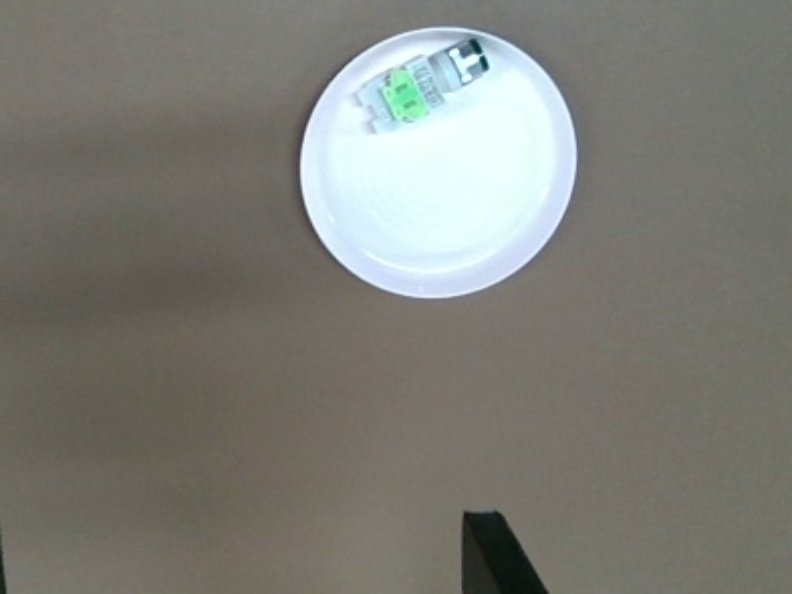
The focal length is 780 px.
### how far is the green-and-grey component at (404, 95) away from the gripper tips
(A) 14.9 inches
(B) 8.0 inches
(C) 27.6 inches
A

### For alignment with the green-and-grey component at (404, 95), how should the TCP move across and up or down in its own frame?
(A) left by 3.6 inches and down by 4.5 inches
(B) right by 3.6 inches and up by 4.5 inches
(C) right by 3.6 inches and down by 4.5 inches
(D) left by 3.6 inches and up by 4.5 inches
B

